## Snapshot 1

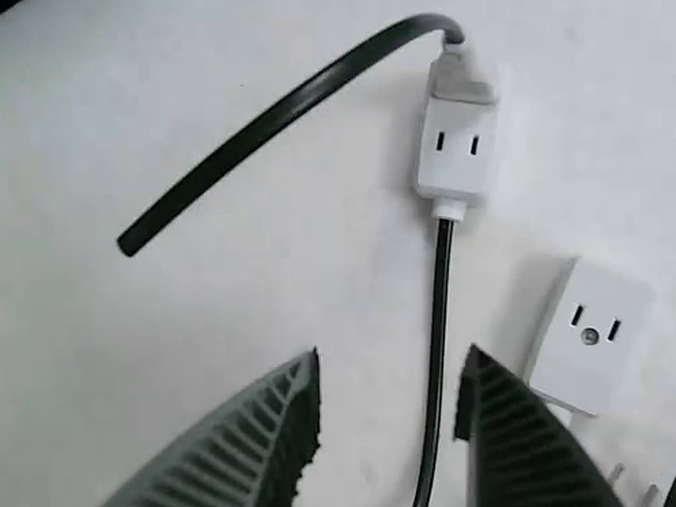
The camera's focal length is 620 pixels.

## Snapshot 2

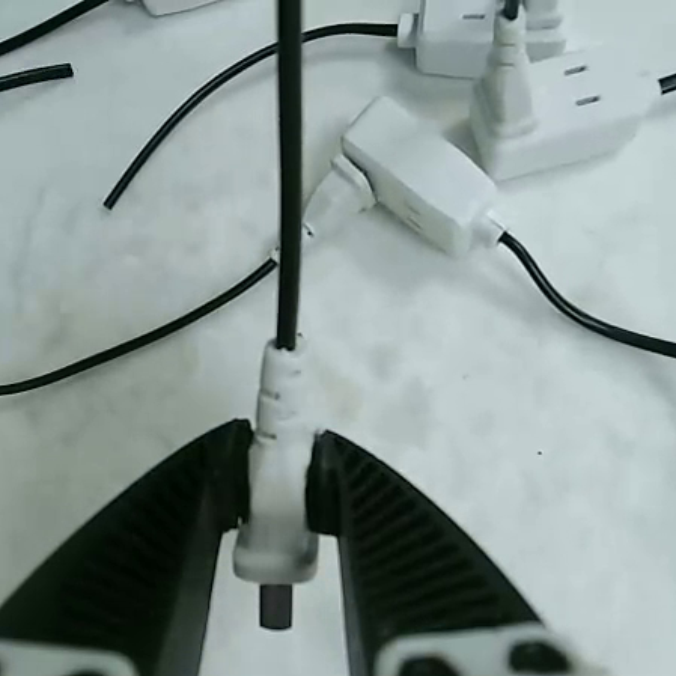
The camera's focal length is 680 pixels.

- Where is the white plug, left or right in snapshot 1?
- right
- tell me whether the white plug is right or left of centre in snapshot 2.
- right
